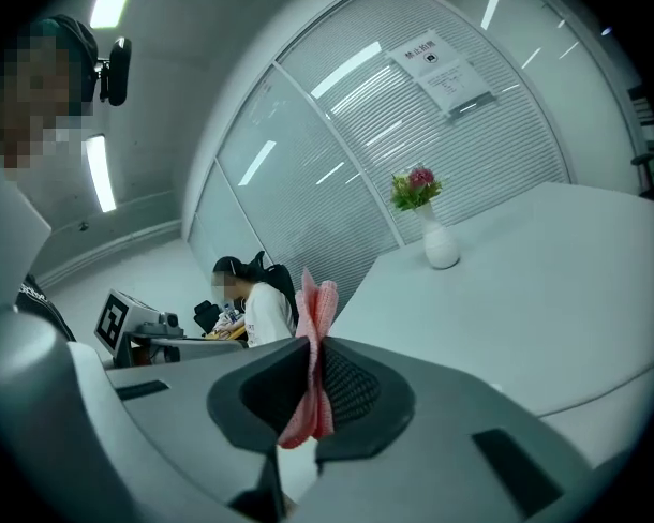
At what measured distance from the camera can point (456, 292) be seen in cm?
32.5

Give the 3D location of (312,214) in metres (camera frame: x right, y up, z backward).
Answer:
(-0.105, 0.341, -1.150)

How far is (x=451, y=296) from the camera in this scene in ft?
1.06

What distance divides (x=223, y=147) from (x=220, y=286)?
5.072 feet

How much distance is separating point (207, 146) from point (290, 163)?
1412 mm

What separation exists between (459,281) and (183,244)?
184.94 inches

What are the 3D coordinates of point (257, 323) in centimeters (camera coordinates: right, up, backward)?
(-38.1, -34.5, -82.4)

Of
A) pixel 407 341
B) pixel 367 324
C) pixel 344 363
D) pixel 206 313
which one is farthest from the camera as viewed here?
pixel 206 313

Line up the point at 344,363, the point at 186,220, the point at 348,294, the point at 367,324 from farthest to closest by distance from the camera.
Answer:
1. the point at 186,220
2. the point at 348,294
3. the point at 367,324
4. the point at 344,363

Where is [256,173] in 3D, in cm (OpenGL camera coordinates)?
(-62.2, 79.2, -126.0)

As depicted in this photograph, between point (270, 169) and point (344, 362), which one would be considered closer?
point (344, 362)

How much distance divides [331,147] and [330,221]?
483 millimetres

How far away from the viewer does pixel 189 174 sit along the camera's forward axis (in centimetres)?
184.8

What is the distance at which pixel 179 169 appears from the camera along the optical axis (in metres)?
1.97

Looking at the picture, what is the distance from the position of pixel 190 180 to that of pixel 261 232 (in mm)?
1805

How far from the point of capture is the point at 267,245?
1.56 m

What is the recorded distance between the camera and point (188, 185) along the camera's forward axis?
198.4 centimetres

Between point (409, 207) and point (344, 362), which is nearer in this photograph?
point (344, 362)

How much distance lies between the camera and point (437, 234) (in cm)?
42.1

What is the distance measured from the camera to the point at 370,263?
1.07m

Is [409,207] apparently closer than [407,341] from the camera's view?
No

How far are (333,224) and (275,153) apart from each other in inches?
29.32

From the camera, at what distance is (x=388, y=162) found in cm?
77.7
